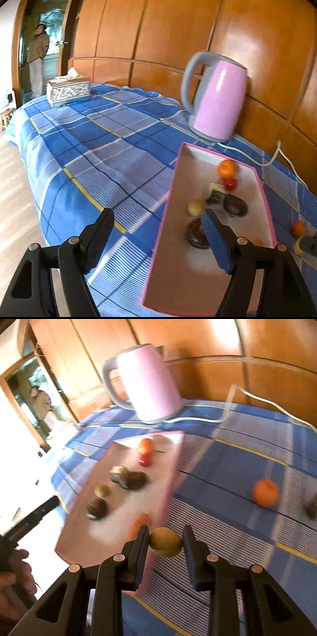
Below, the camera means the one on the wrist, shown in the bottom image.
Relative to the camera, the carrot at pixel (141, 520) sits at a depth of 19cm.
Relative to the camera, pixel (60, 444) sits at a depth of 61cm.
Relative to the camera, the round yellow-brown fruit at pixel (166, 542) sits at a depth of 11cm.
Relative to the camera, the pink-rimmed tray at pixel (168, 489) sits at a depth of 21cm.
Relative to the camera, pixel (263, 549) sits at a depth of 13cm.
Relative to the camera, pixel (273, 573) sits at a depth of 11cm.
